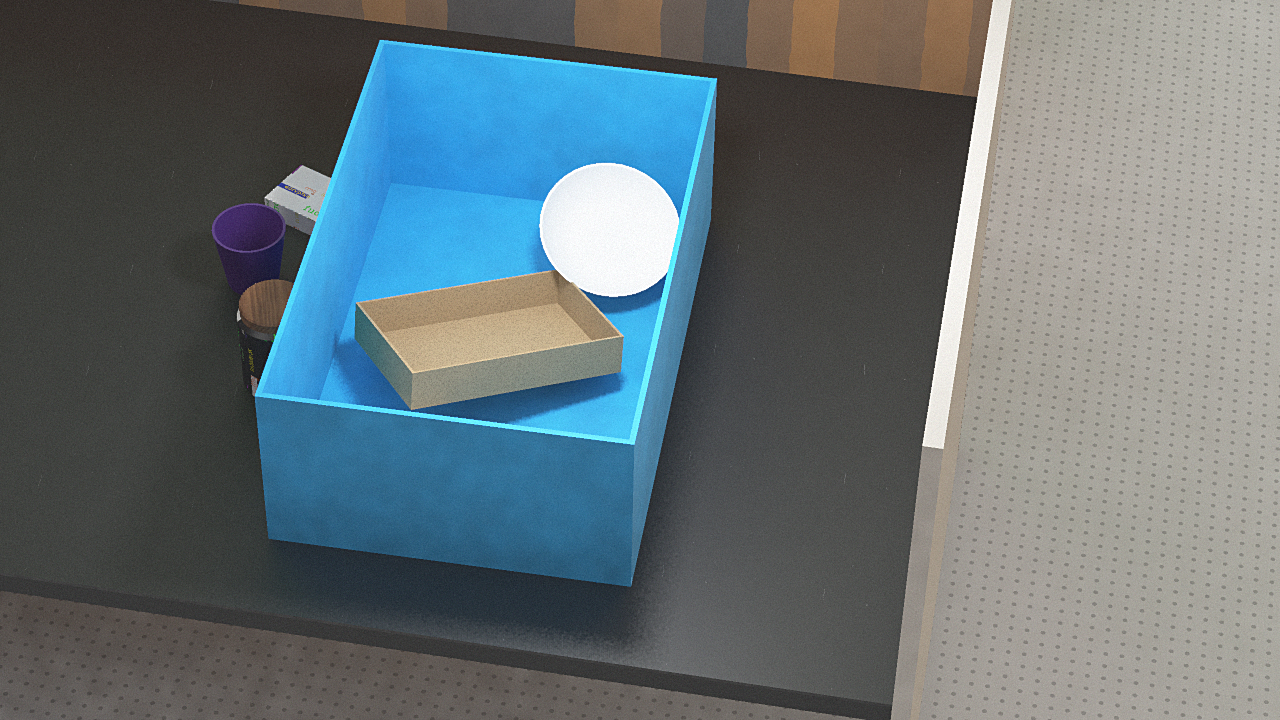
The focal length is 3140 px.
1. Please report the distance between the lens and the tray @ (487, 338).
360 cm
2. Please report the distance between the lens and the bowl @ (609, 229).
371 cm
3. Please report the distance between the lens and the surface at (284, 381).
338 cm
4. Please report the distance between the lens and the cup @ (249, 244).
372 cm
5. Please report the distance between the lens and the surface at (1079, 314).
464 cm
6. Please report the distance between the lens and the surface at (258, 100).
395 cm
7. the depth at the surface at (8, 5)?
408 cm
